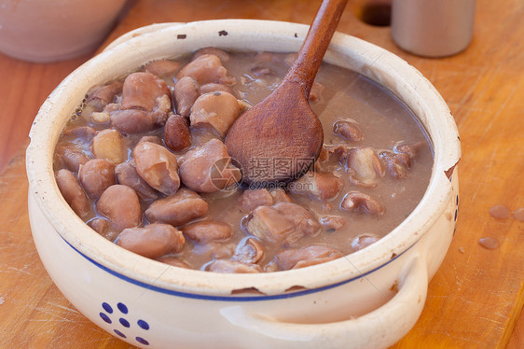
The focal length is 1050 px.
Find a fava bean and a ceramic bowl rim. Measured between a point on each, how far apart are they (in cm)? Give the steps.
Fava bean: pixel (152, 240), depth ≈ 42.3 cm
Ceramic bowl rim: pixel (246, 281), depth ≈ 39.5 cm
Offset in the image plane ≈ 4.1 cm
Depth offset = 42.3 − 39.5 = 2.8 cm
Straight-line distance = √(offset in the image plane² + depth offset²) = √(4.1² + 2.8²) = 5.0 cm
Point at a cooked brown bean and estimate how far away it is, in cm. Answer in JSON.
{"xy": [282, 223], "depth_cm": 43.9}
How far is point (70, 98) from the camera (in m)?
0.487
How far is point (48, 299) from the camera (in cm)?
48.8
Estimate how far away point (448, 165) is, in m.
0.444
